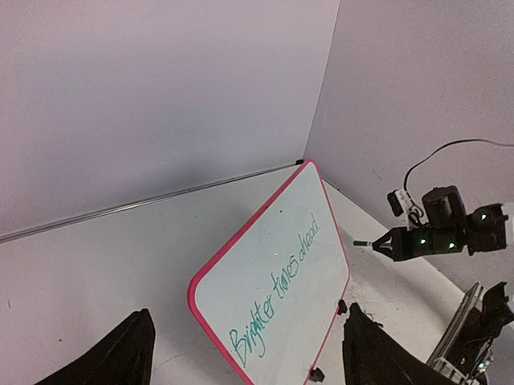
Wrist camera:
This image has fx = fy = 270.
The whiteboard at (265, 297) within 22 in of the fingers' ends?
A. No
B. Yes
B.
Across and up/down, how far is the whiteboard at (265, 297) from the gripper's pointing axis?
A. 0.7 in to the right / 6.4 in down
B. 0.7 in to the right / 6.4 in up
A.
